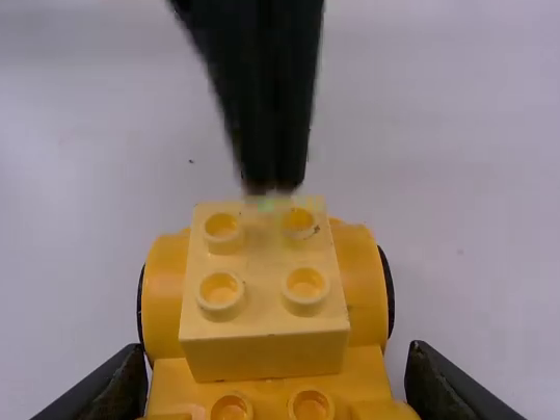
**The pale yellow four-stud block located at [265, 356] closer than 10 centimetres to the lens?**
Yes.

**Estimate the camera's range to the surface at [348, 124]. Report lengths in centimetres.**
19.2

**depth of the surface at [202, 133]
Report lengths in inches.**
7.5

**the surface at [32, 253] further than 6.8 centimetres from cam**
Yes.

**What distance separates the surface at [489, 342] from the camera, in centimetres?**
11.4

